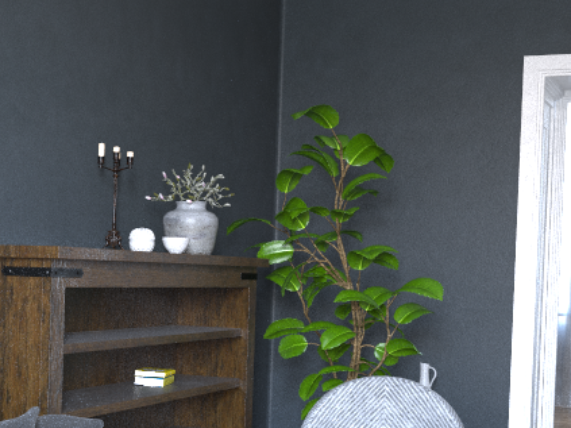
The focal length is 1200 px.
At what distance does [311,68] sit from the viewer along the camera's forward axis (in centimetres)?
695

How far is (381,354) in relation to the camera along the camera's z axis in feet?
18.6

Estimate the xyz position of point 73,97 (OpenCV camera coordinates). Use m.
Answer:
(-0.84, -0.46, 4.76)

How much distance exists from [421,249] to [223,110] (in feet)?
4.47

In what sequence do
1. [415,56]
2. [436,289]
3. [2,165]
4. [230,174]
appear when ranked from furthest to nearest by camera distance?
[415,56]
[230,174]
[436,289]
[2,165]

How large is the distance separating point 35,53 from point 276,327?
6.84 feet

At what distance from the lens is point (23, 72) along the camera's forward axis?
442 centimetres

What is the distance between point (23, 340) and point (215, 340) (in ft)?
5.94

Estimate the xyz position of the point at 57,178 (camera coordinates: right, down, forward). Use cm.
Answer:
(-89, -14, 464)

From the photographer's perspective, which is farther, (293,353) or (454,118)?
(454,118)

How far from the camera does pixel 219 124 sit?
618 cm

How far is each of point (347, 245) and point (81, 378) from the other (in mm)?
2423

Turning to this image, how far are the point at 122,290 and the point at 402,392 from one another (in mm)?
1879

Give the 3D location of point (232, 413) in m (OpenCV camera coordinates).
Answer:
(-0.24, 0.92, 5.49)

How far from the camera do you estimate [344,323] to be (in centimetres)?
679

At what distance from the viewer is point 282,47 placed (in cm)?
701

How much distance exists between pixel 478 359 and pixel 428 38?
5.78 ft

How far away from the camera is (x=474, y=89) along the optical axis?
6631mm

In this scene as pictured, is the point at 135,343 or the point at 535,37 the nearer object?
the point at 135,343

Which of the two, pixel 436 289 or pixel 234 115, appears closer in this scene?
pixel 436 289

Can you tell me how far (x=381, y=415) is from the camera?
3.51m

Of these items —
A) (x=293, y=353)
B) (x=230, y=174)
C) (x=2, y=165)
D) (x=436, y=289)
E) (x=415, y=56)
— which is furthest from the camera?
(x=415, y=56)

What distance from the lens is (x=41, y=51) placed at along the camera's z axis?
453 cm
